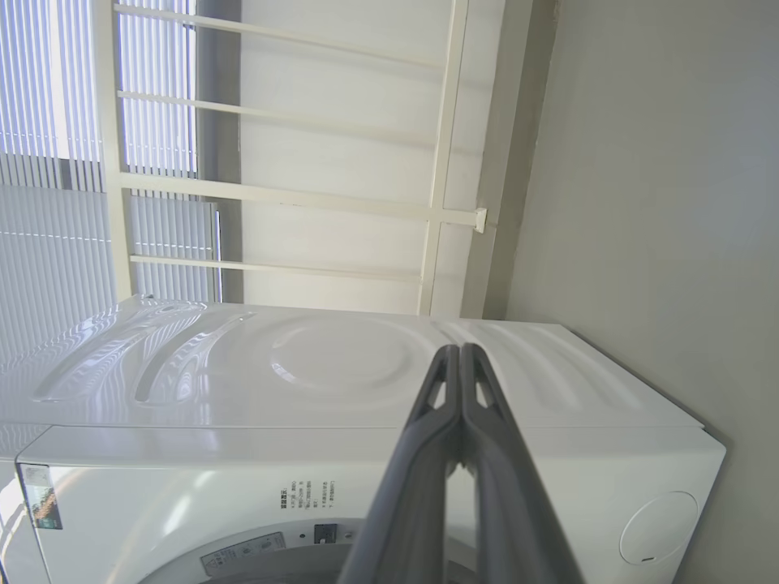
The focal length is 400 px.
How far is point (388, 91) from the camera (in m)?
1.024
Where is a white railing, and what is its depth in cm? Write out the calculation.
Position in the image: (122, 179)
Edge pixels: (103, 157), (449, 157)
Apparent size = 449 - 103 = 346 px
Physical size ≈ 81.9 cm
Depth = focal length × physical size / apparent size = 400 × 81.9 / 346 = 94.7 cm
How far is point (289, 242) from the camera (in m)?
1.084
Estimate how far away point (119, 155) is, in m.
0.925
